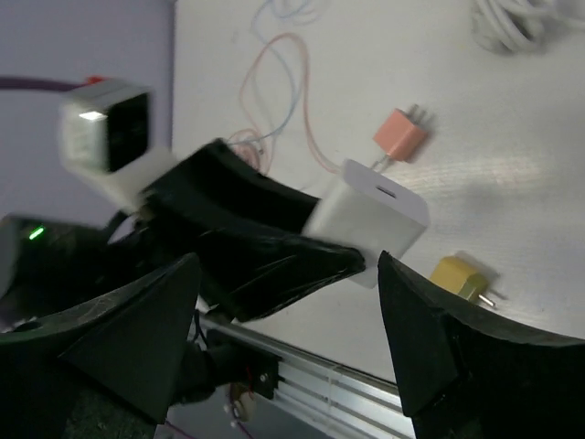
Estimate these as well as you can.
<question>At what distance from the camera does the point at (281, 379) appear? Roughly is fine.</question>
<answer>22 inches</answer>
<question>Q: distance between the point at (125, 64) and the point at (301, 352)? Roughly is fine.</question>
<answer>28 inches</answer>
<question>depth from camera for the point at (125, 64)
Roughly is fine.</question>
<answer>31 inches</answer>
